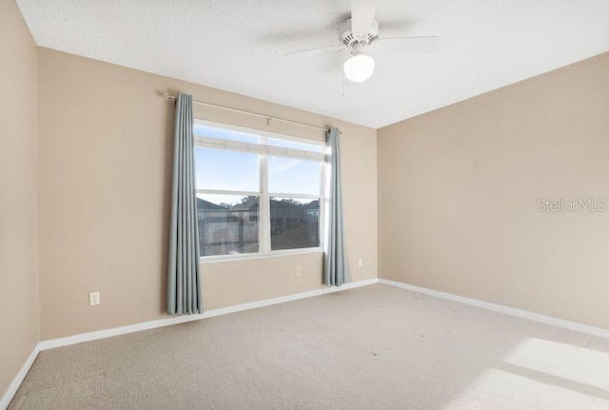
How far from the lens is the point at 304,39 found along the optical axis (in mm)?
2424

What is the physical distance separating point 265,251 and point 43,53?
2.79 metres

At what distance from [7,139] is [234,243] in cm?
212

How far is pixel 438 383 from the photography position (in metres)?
1.95

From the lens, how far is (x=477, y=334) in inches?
107

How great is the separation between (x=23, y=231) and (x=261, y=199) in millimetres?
2166

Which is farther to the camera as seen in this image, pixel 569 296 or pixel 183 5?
pixel 569 296

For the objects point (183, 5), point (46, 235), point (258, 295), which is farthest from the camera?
point (258, 295)

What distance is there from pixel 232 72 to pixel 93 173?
5.27 ft

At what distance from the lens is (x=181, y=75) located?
9.86 feet

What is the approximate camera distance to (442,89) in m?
3.38

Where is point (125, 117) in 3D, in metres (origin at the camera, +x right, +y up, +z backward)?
(-1.71, 0.84, -2.81)

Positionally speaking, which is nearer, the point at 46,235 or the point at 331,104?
the point at 46,235

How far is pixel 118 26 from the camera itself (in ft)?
7.31

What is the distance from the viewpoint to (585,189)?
2.74 m

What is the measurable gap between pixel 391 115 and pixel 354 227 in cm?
174

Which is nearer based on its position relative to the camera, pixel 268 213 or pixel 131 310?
pixel 131 310

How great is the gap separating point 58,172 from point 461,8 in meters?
3.41

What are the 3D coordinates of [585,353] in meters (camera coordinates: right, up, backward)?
(2.23, -1.18, -2.33)

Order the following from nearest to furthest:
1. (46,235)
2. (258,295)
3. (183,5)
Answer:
(183,5) → (46,235) → (258,295)

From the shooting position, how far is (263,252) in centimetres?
364

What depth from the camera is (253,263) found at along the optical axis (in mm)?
3525

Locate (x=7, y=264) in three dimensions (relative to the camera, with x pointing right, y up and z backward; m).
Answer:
(-1.80, -0.36, -1.78)
